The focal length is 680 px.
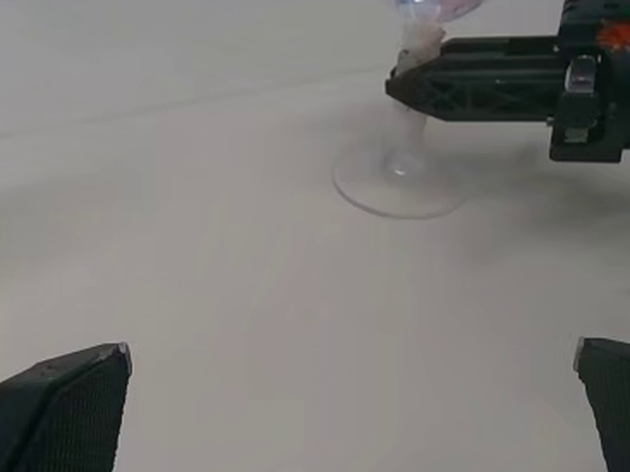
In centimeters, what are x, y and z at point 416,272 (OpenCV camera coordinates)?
(4.3, 1.5, 28.4)

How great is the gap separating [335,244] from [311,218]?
0.068 ft

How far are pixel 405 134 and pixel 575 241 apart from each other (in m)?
0.092

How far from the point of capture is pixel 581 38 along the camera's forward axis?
0.871 feet

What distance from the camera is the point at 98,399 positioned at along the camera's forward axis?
0.087 m

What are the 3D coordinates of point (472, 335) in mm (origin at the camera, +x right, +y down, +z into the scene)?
(60, 38, 256)

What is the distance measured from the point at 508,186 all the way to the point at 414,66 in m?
0.082

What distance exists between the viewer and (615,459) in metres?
0.092

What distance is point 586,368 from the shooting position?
0.104 metres

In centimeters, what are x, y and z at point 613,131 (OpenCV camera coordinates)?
(11.5, -4.0, 26.8)

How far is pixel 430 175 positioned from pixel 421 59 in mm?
66

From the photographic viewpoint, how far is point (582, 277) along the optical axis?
0.285m

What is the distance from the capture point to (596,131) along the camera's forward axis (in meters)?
0.268

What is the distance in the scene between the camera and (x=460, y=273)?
0.284m

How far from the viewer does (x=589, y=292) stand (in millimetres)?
278

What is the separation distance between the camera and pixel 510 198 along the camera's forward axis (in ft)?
1.081
